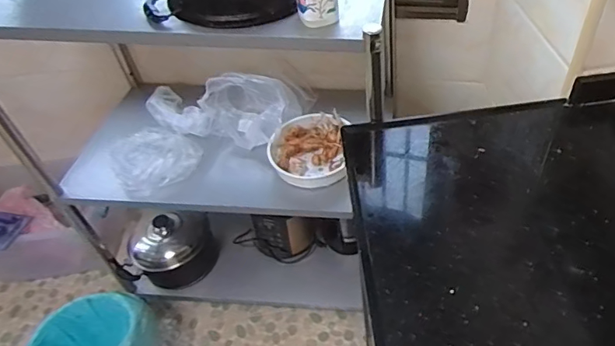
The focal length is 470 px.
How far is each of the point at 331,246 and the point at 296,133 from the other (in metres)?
0.447

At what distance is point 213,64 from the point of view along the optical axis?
162.5 centimetres

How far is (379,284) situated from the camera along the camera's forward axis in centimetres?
63.3

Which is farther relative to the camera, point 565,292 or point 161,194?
point 161,194

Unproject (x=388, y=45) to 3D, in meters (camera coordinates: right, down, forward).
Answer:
(0.217, -0.339, 1.199)

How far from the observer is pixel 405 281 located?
63.3 cm

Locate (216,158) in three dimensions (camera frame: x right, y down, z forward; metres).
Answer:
(-0.226, -0.043, 1.280)

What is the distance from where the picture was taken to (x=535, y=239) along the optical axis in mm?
637

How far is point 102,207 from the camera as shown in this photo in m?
1.568

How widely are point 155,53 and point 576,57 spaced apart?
1170 mm

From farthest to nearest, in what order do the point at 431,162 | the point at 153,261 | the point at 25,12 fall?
the point at 153,261, the point at 25,12, the point at 431,162

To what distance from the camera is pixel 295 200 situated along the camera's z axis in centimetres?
118.5

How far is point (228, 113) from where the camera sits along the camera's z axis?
1.246 meters

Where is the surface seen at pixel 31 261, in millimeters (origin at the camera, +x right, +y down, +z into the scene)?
(-811, 257, 1613)

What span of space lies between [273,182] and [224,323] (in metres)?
0.582

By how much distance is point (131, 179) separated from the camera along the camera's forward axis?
1187 millimetres

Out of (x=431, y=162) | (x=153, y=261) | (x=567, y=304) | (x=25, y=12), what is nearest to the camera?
(x=567, y=304)

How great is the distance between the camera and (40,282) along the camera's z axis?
1.692 m

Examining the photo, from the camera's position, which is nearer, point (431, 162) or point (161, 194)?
point (431, 162)

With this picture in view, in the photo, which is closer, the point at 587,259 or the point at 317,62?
the point at 587,259

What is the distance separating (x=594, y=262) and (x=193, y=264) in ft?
3.958

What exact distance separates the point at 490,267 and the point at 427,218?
0.116 metres

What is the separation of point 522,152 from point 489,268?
23.8 cm
